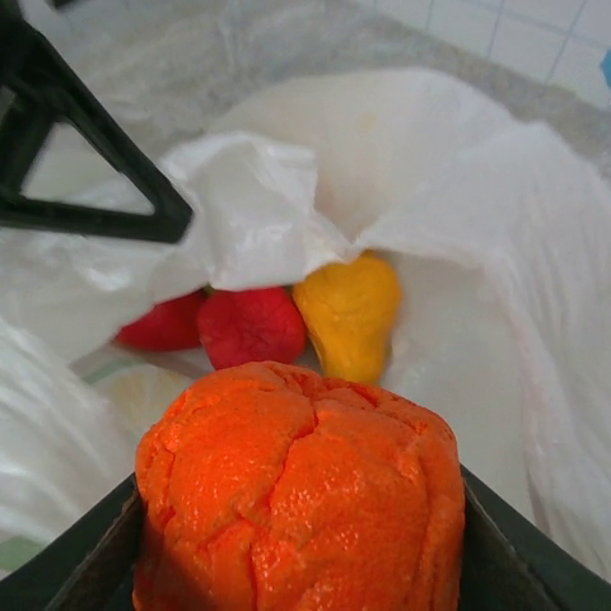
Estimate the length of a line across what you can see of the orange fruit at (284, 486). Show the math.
True size ≈ 5.2 cm
Edges: (138, 486), (463, 486)
Apparent size = 463 - 138 = 325 px
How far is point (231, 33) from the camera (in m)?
0.55
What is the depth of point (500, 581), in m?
0.06
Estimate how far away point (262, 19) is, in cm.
56.3
